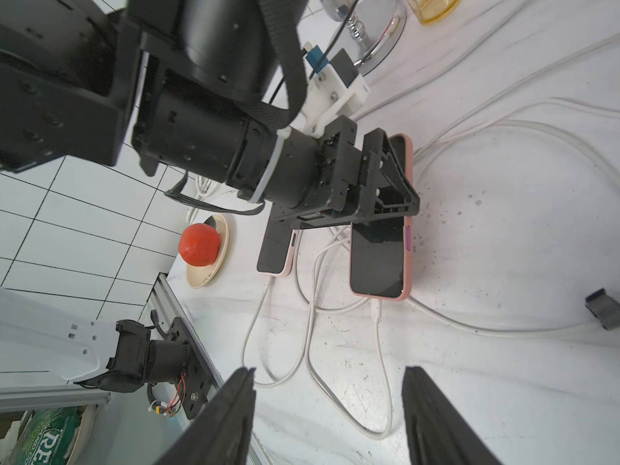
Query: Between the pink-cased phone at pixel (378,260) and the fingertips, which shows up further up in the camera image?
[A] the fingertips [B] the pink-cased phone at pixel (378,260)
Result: B
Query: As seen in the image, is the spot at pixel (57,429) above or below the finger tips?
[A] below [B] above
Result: A
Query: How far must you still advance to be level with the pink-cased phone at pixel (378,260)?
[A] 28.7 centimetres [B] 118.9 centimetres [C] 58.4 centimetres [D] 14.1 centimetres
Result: D
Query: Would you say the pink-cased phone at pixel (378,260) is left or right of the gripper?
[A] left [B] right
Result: B
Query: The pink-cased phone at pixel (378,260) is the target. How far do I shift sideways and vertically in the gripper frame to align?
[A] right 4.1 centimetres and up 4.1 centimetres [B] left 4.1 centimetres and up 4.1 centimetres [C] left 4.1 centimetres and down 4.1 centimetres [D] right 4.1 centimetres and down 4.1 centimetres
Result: D
